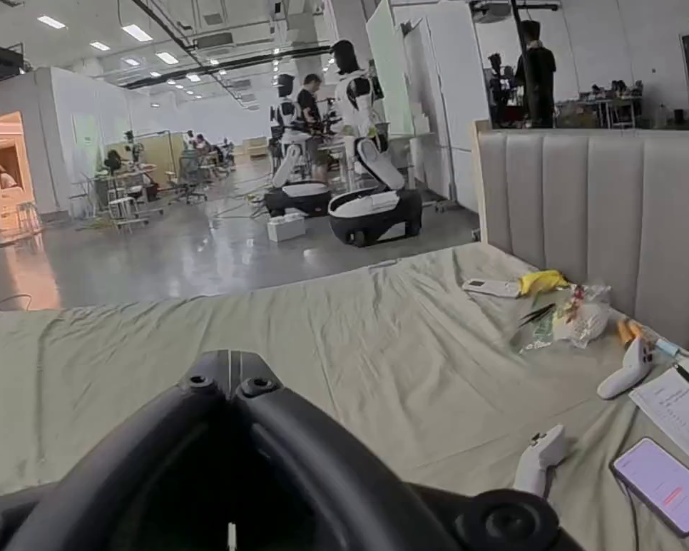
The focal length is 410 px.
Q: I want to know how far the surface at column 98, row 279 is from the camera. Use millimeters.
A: 3138
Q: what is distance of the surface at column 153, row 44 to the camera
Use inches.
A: 253.3
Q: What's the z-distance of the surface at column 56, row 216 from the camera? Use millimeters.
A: 5960
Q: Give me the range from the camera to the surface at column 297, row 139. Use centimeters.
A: 389.9
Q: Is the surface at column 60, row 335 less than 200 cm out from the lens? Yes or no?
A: Yes
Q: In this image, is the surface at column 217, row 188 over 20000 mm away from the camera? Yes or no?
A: No
